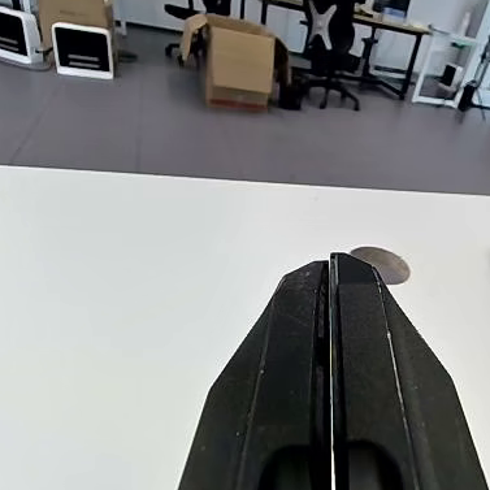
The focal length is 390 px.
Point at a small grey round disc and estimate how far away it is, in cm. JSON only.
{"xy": [394, 270], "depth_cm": 38.4}
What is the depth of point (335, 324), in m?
0.070
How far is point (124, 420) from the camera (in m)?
0.219
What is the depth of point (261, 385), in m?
0.060
